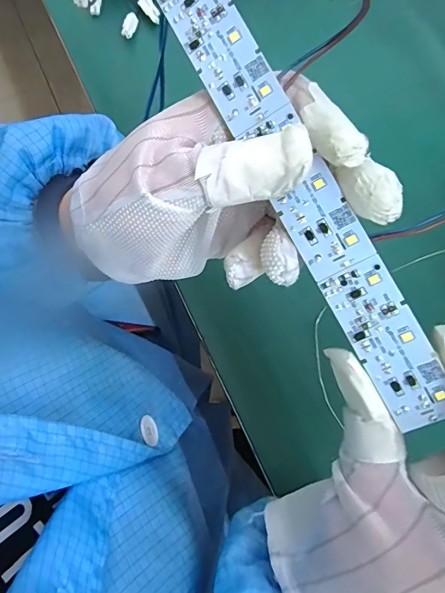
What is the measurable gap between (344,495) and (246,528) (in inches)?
3.01

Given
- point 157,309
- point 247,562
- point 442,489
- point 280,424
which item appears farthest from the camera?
point 157,309

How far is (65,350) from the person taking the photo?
0.242m

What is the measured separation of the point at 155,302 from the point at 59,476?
0.268 metres

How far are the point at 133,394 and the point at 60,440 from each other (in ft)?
0.249

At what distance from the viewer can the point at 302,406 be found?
29.0cm

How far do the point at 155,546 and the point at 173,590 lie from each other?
2.2 cm

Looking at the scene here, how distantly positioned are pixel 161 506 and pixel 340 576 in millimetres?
111

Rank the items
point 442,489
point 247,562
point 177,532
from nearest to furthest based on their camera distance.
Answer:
point 442,489, point 247,562, point 177,532

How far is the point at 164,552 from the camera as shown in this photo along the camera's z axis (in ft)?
0.769

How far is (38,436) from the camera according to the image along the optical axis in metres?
0.203

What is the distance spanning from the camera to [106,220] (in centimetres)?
17.0

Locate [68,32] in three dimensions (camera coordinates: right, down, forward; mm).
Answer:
(-147, -254, 362)

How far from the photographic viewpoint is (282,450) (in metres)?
0.281

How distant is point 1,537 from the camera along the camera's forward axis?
0.201 metres

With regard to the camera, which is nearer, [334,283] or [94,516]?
[334,283]

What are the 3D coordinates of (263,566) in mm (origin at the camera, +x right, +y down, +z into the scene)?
(18, 127, 214)

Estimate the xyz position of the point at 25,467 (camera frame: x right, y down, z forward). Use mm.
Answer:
(-90, 77, 190)

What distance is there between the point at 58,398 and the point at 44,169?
0.126 metres

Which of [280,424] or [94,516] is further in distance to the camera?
[280,424]

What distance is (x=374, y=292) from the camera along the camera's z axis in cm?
16.0

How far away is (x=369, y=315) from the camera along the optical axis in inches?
6.39

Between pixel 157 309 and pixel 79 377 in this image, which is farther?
pixel 157 309
